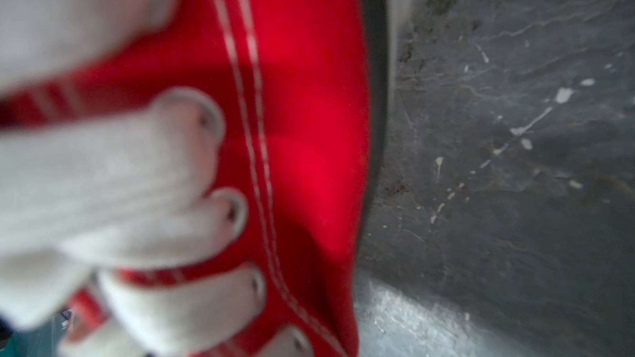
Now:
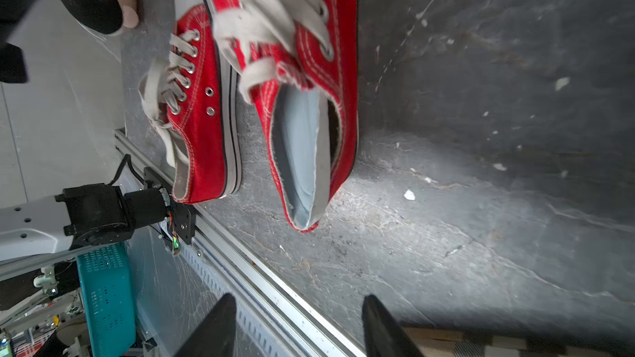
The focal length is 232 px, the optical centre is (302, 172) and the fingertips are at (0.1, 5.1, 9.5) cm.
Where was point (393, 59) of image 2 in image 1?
[467, 184]
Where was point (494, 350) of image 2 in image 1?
out of view
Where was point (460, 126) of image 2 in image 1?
[586, 323]
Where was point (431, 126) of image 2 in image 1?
[534, 306]
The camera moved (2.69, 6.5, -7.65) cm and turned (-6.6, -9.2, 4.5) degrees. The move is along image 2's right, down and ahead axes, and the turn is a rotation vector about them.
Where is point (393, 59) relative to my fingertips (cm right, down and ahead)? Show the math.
In image 1: (467, 184)
Lens distortion: small
Without the rotation = (467, 184) rotated by (6.6, 9.2, -4.5) degrees = (531, 140)
Shift in x = 531 - 393 = 138 px
Pixels from centre = 531 - 302 = 229 px
Depth = (focal length × move right - pixels from centre × move ahead) / shift = (232 × 2.69 - 229 × (-7.65)) / 138 = (624.08 - (-1751.85)) / 138 = 2375.93 / 138 = 17.2 cm
Right of the camera ≈ 6.8 cm
Down from the camera ≈ -7.8 cm
Offset = (right, down, depth) - fingertips = (6.8, -7.8, 17.2) - (0.1, 5.1, 9.5) = (6.7, -12.9, 7.7) cm
Between the fingers? no
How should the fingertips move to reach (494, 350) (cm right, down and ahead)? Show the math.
In image 1: out of view, so can't triangulate
Depth ≈ 14.4 cm
Right of the camera ≈ 12.0 cm
Down from the camera ≈ 10.4 cm
Offset = (right, down, depth) - fingertips = (12.0, 10.4, 14.4) - (0.1, 5.1, 9.5) = (11.9, 5.3, 4.9) cm
Between the fingers? no
